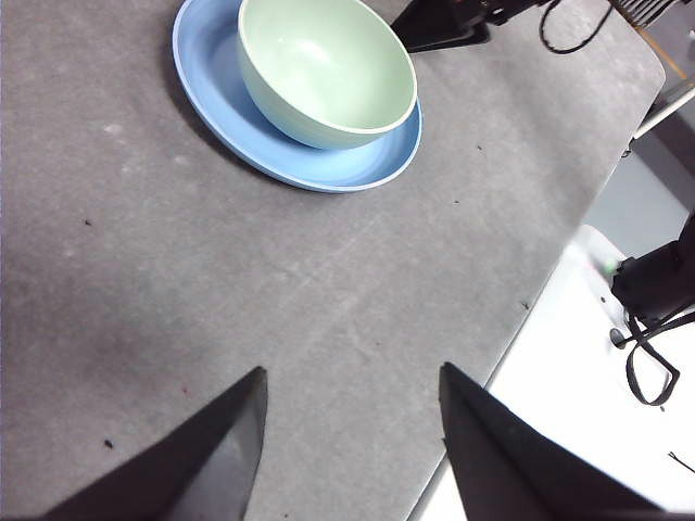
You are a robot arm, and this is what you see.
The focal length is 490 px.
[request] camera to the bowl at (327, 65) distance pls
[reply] It's 422 millimeters away.
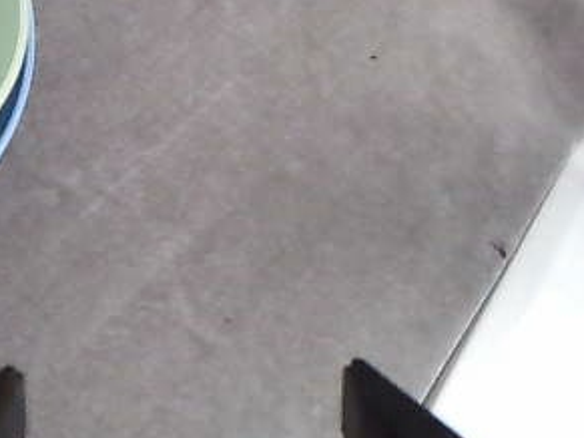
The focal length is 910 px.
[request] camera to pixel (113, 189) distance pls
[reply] It's 331 millimeters away.
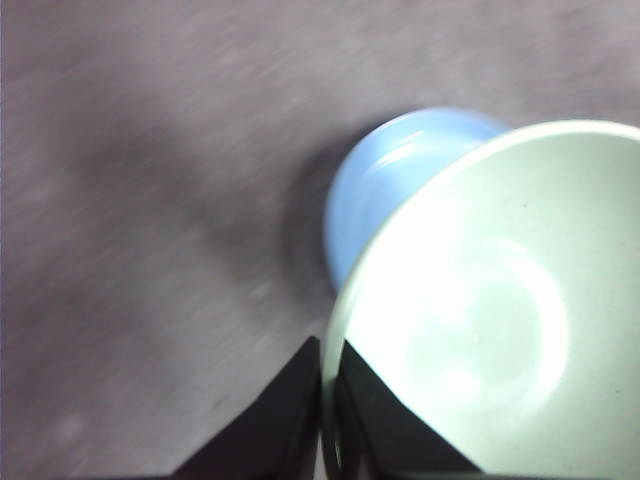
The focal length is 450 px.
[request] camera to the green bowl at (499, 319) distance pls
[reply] It's 168 millimeters away.
